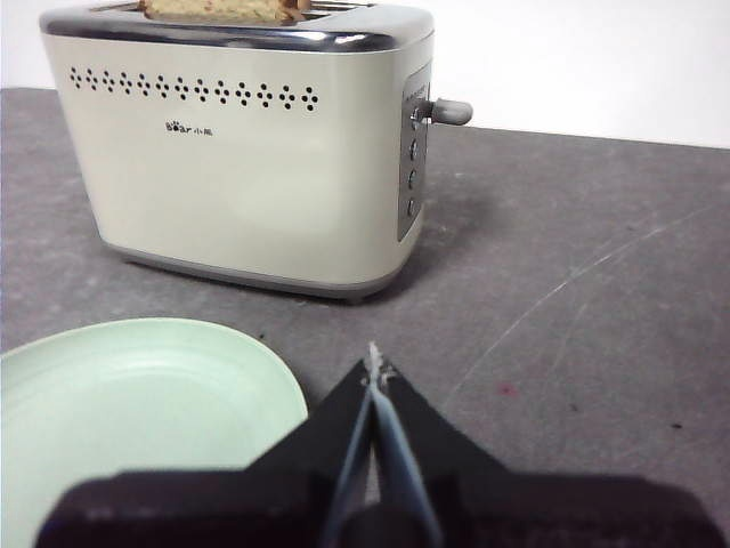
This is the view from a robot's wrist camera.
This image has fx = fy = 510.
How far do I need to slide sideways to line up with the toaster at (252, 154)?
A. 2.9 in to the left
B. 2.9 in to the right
A. 2.9 in to the left

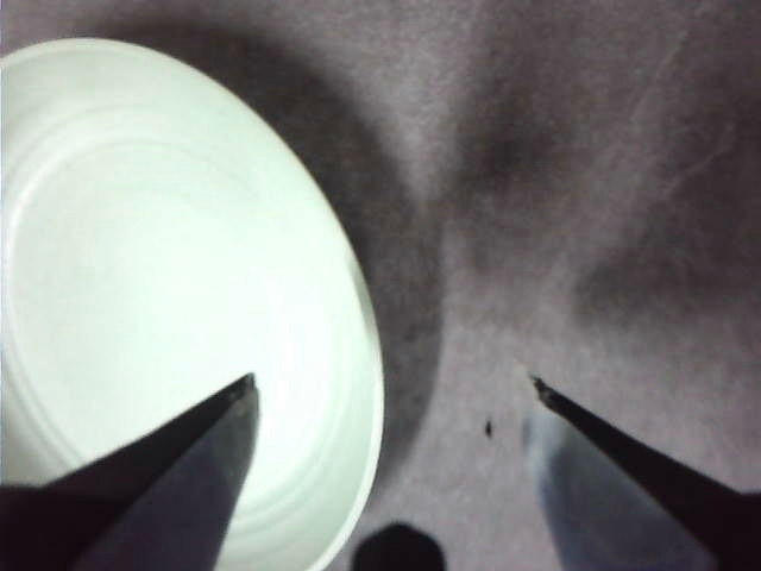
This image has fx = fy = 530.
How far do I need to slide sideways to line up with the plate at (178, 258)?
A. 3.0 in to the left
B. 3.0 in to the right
A. 3.0 in to the left

